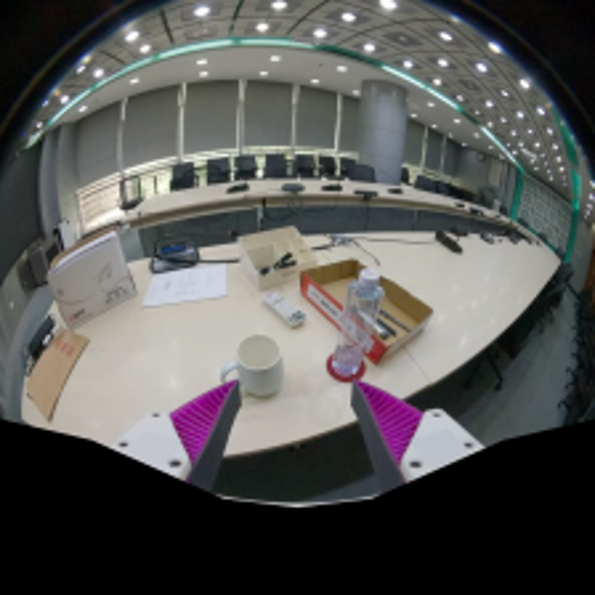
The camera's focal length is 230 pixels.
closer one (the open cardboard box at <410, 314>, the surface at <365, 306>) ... the surface at <365, 306>
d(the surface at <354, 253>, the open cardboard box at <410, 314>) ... 419mm
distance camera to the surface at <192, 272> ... 781mm
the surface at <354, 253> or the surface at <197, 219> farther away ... the surface at <197, 219>
